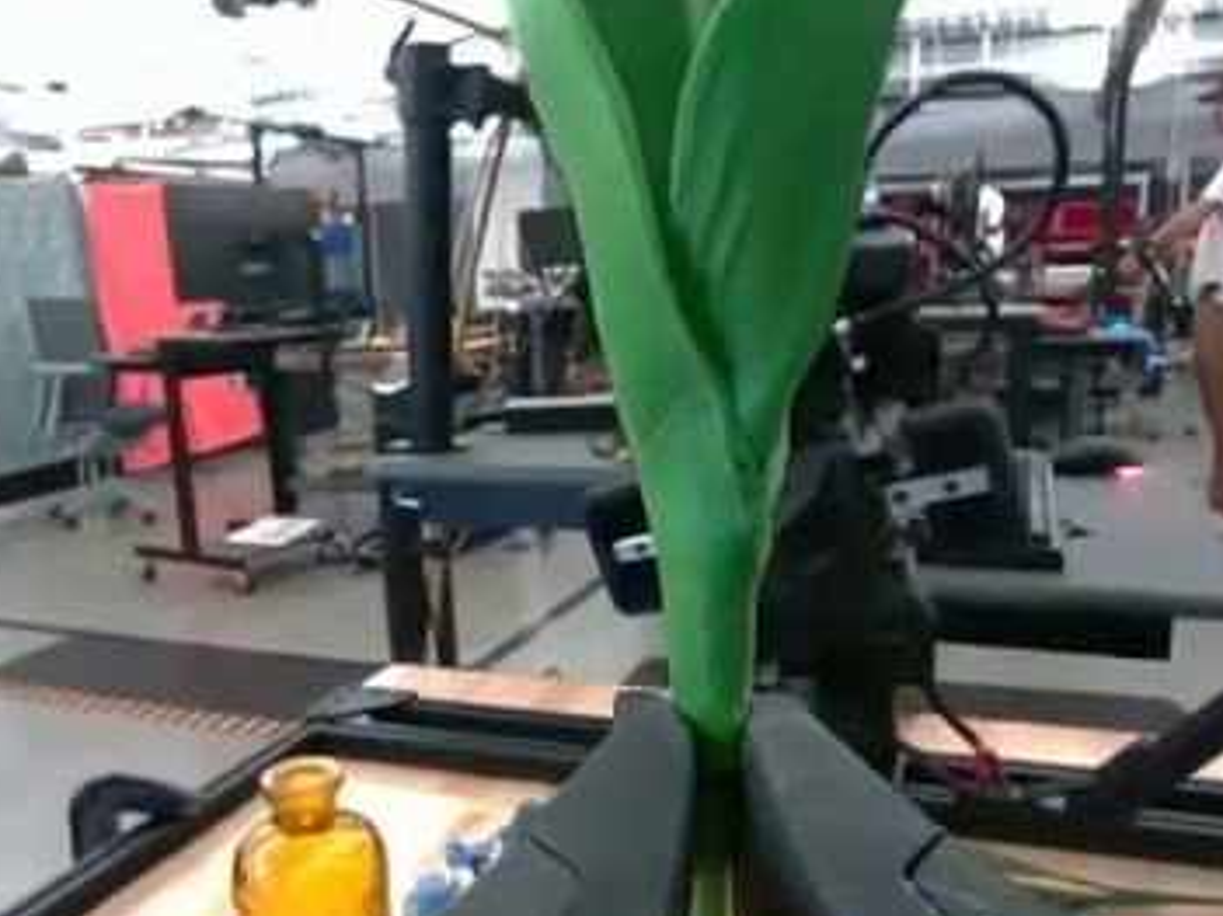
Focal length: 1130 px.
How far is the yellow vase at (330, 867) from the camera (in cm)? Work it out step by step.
Actual size ≈ 6.1 cm
Opposite edges: (235, 867), (385, 867)
Size in the image = 385 - 235 = 150 px
Depth = focal length × actual size / size in the image = 1130 × 6.1 / 150 = 46.0 cm
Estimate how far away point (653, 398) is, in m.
0.098
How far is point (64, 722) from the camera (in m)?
3.121
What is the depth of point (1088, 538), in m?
1.045
